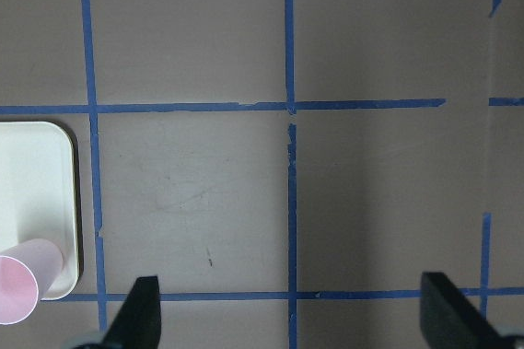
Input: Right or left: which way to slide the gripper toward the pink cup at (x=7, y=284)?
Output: left
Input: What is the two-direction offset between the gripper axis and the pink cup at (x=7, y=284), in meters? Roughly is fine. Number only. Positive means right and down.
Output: -0.29, 0.15
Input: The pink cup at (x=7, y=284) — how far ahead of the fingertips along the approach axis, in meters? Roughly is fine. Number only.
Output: 0.29
